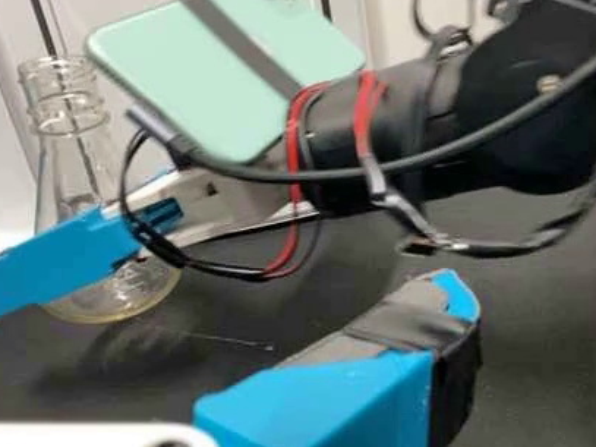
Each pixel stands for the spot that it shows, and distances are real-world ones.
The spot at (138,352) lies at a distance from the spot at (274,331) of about 8.5 cm.
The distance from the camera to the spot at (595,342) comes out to 34.7 cm.
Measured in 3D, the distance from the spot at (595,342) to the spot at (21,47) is 41.8 cm.
